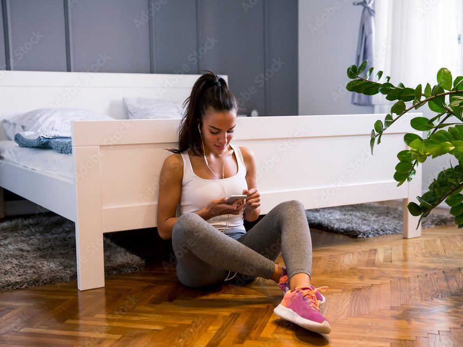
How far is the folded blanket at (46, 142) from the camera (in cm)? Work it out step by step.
Edge pixels: (14, 135), (71, 144)
Actual span ≈ 32.4 cm
Span in the image = √((71 - 14)² + (144 - 135)²) = 58 px
Focal length ≈ 470 px
Depth = focal length × actual span / span in the image = 470 × 32.4 / 58 = 262.6 cm
